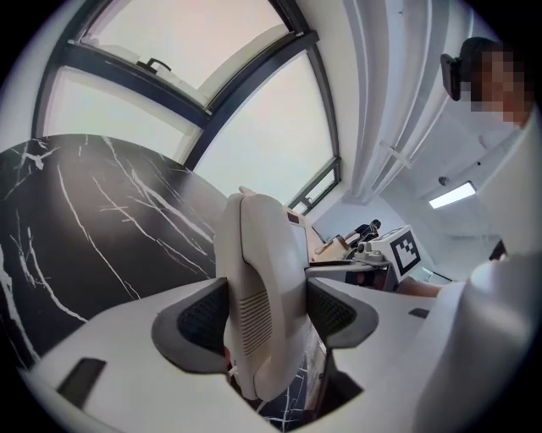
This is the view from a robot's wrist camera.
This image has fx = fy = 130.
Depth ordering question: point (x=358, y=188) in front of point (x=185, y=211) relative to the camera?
No
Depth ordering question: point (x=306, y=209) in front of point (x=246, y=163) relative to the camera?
No
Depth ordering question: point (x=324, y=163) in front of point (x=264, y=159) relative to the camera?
No
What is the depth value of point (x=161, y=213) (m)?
0.218 metres
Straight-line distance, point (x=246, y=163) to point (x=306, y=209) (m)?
2.023 metres
